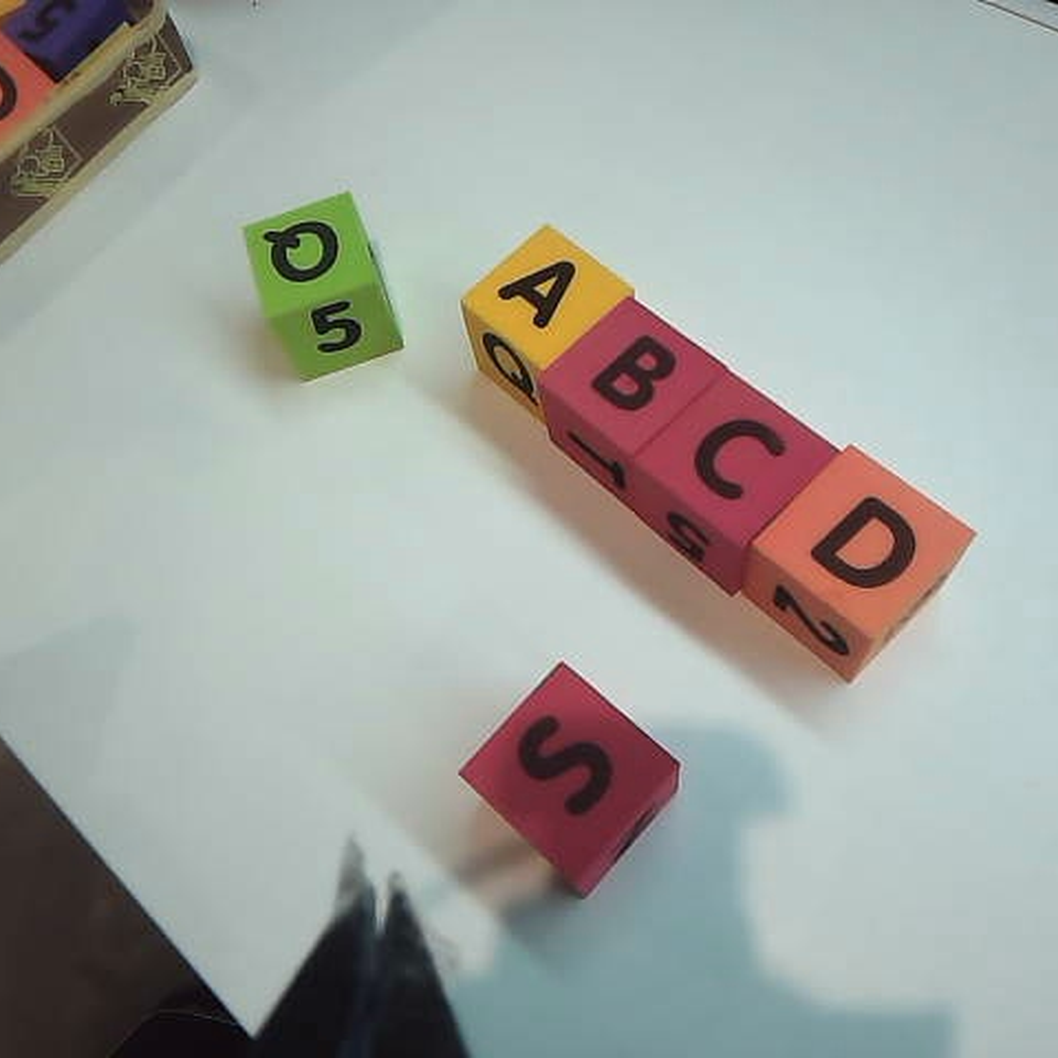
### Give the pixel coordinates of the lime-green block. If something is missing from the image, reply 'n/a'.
<320, 281>

